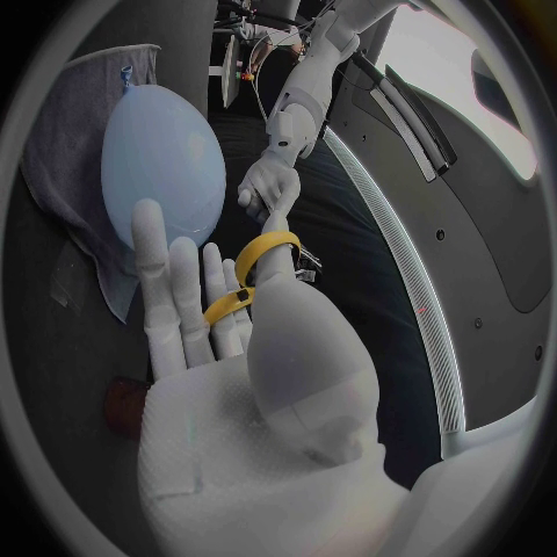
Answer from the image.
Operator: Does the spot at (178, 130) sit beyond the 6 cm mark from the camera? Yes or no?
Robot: yes
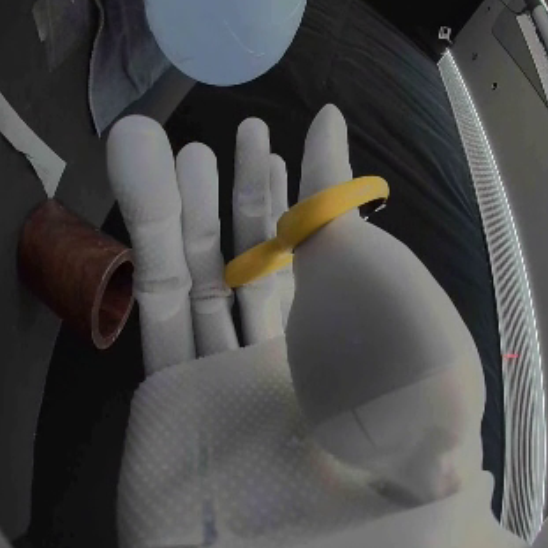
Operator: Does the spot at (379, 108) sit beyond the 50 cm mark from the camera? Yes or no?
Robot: yes
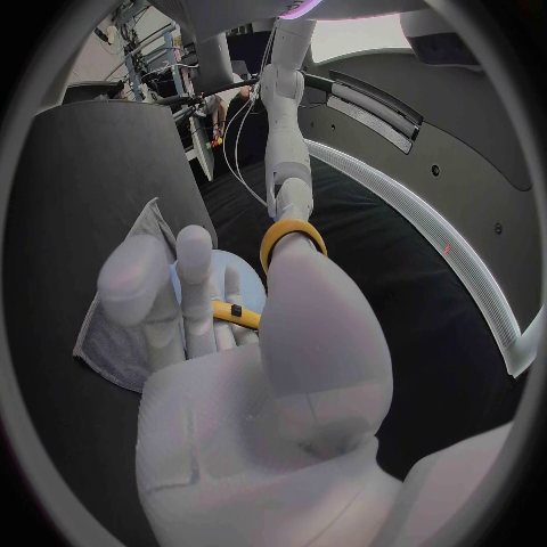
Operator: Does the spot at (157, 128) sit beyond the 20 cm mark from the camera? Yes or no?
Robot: yes
